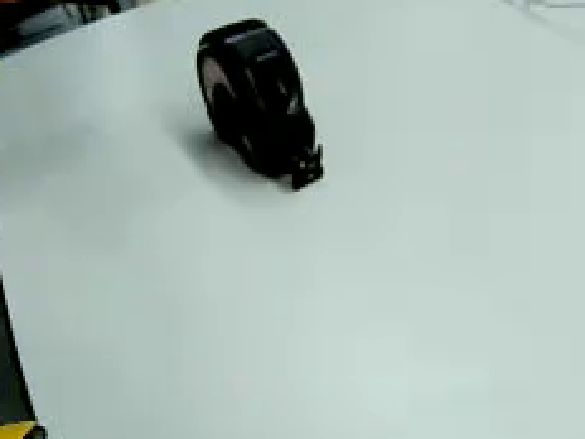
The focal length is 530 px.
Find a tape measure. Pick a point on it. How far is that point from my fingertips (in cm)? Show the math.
Where the fingertips would meet: pixel (351, 412), depth ~ 12.5 cm
Tape measure: pixel (253, 89), depth ~ 31.5 cm
Ahead = object depth - fingertip depth = 31.5 - 12.5 = 19.0 cm
Right of the fingertips ~ -5.3 cm
Down from the fingertips ~ -10.9 cm
Total distance = sqrt(ahead**2 + right**2 + down**2) = sqrt(19.0**2 + (-5.3)**2 + (-10.9)**2) = 22.5 cm
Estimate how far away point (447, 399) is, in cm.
20.8
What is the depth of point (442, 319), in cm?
24.1
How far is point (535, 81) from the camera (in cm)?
41.7
